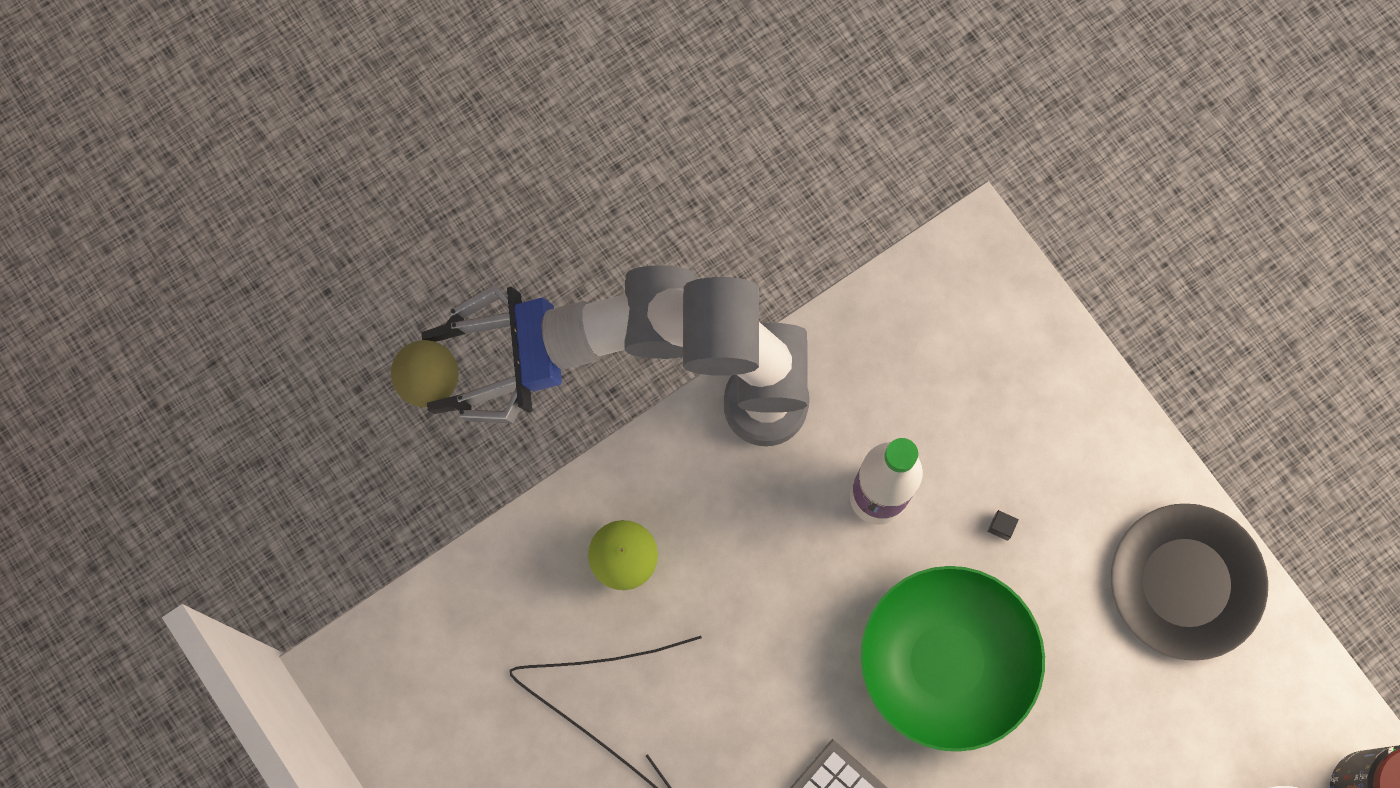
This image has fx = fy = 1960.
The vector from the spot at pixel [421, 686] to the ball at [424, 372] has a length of 34 cm.
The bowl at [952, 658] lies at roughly 201 cm from the camera.
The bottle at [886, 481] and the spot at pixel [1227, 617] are 42 cm apart.
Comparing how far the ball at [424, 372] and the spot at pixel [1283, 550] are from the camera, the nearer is the ball at [424, 372].
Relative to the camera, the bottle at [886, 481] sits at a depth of 188 cm.
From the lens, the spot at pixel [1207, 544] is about 204 cm away.
